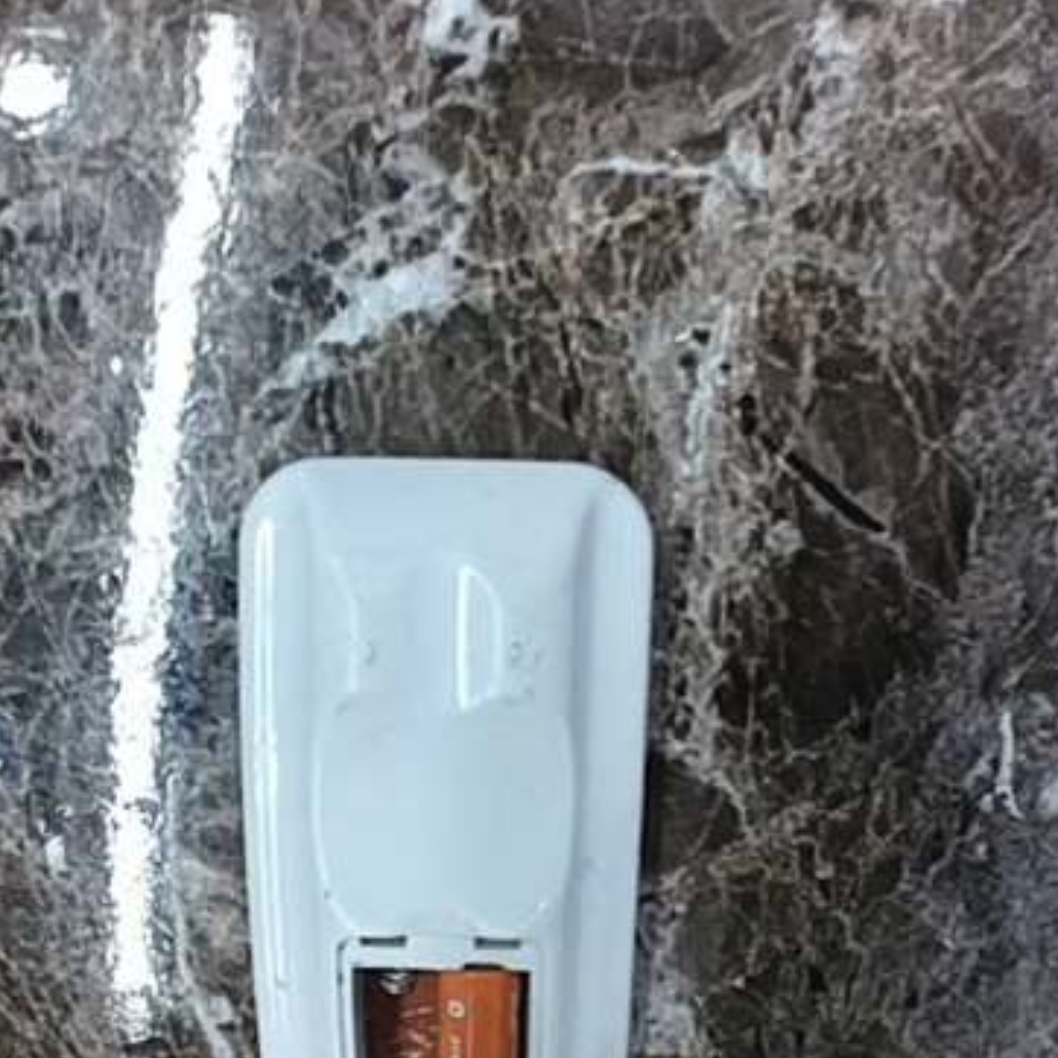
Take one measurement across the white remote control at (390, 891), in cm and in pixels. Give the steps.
Real span ~ 4.7 cm
Opposite edges: (249, 891), (635, 891)
Span in the image = 635 - 249 = 386 px
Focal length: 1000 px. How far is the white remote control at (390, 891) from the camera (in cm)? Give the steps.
Distance = focal length * real span / span in the image = 1000 * 4.7 / 386 = 12.2 cm
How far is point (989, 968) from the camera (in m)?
0.143
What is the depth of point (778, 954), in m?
0.139
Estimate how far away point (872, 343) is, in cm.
12.9
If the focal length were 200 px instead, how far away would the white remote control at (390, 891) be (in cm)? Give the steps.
Distance = focal length * real span / span in the image = 200 * 4.7 / 386 = 2.4 cm
